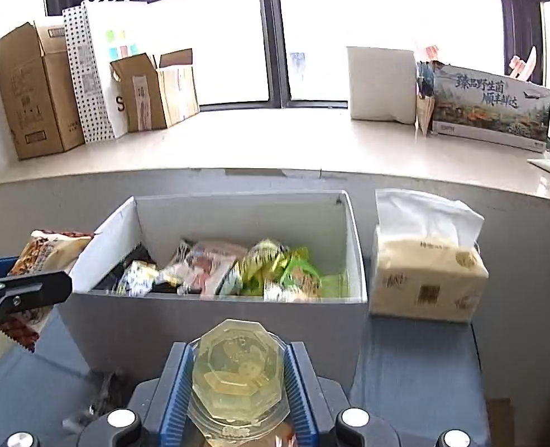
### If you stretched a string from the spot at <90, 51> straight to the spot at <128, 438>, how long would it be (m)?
0.92 meters

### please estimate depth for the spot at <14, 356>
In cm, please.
33 centimeters

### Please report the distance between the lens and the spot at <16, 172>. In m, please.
0.70 meters

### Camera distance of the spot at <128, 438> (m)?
0.06 meters

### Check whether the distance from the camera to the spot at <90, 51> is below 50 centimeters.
No

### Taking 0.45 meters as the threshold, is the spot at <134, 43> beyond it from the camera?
Yes

